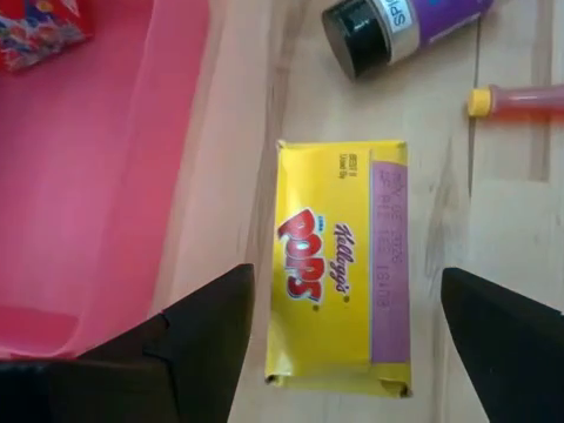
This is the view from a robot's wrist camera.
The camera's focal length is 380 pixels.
**What's the depth to the spot at pixel x=153, y=34?**
Roughly 20.7 cm.

**Can you tell if the spot at pixel x=134, y=304 is more than 9 cm away from the camera? Reply YES or NO.**
YES.

**What's the depth of the spot at pixel x=279, y=295 in this frame?**
Roughly 10.6 cm.

